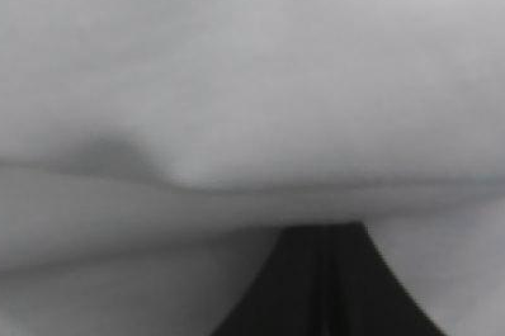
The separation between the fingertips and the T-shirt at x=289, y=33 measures 4.6 cm.
